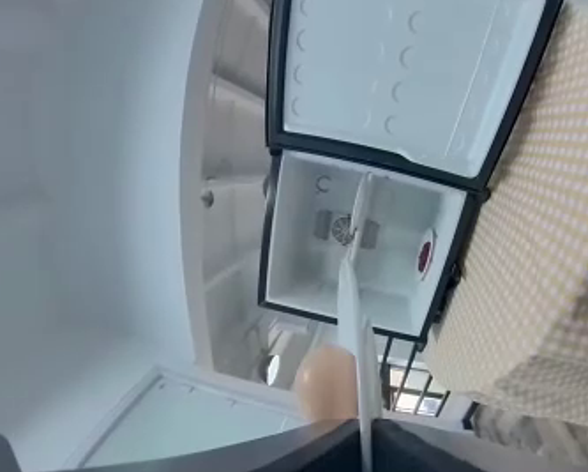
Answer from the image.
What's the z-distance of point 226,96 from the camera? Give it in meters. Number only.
3.947

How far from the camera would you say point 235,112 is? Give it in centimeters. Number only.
421.9

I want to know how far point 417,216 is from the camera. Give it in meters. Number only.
0.733

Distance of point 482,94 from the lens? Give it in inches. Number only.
14.4

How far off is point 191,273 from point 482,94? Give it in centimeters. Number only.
189.0

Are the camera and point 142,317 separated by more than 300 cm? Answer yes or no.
No.

